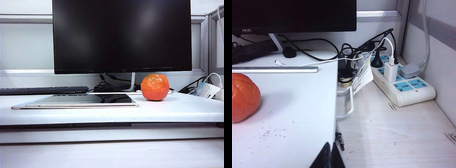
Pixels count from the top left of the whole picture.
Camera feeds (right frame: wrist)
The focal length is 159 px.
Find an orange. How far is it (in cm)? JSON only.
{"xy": [244, 96], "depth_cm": 23.1}
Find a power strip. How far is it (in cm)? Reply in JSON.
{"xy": [403, 84], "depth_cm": 38.1}
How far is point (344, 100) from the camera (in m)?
0.386
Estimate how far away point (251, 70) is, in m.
0.397
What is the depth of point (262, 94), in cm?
31.7
